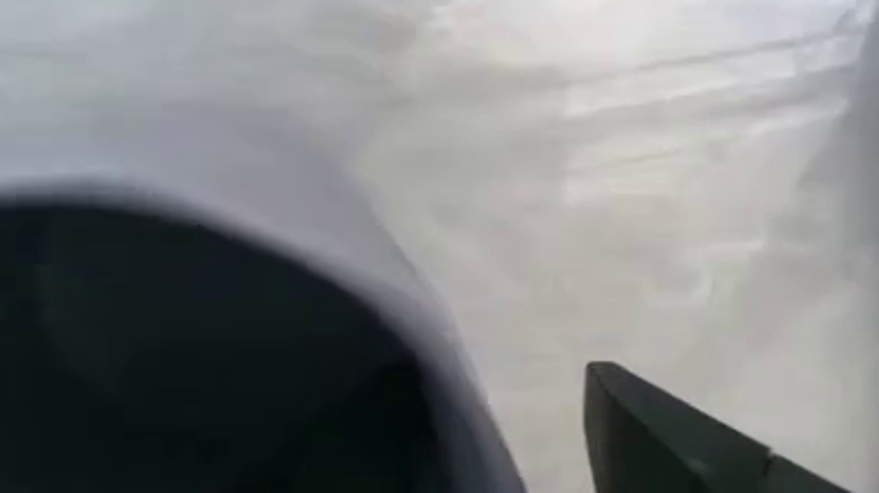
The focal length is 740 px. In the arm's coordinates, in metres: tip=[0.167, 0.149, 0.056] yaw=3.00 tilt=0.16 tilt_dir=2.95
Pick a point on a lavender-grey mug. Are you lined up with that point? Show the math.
Lavender-grey mug: pixel (405, 382)
Spot straight below the gripper: (450, 241)
Offset right in the image ≈ -0.018 m
Offset up in the image ≈ 0.008 m, ignoring height (the point only appears below the landing spot because of the viewpoint)
Image right, in the arm's axes = (cos(yaw), sin(yaw)) = (cos(3.00), sin(3.00)) = (-0.990, 0.141)
Image up, in the arm's axes = (-sin(yaw), cos(yaw)) = (-0.141, -0.990)
Move = offset right * image right + offset up * image up = -0.018 * (-0.990, 0.141) + 0.008 * (-0.141, -0.990) = (0.017, -0.010) m
Target = tip + move = (0.167, 0.149) + (0.017, -0.010) = (0.184, 0.139) m
Length of the move = sqrt(0.017^2 + (-0.010)^2) = 0.01972 m
Lined up (within 0.02 m)? 0.01972 < 0.02, so yes
